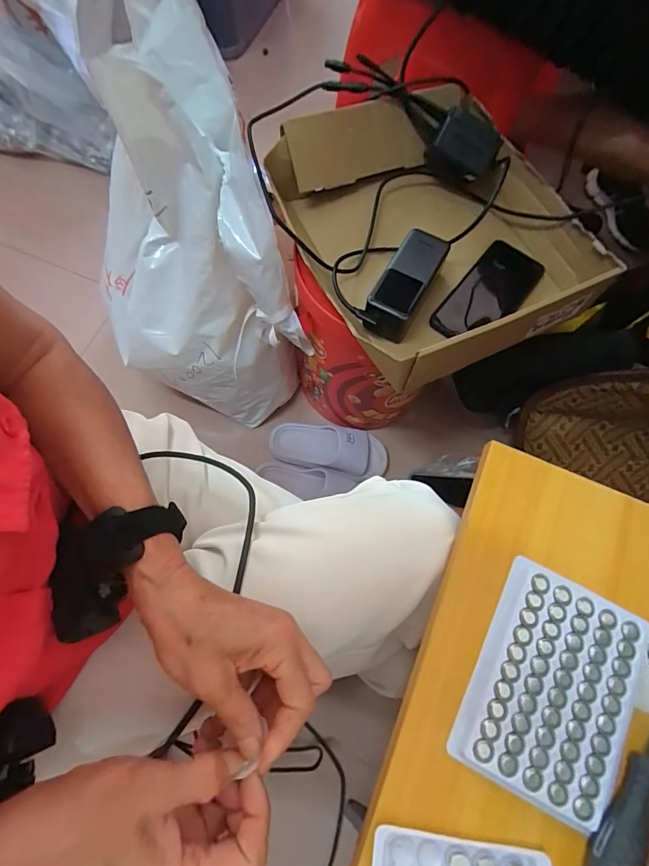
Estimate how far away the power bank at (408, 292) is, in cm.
50.1
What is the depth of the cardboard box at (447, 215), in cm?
54.6
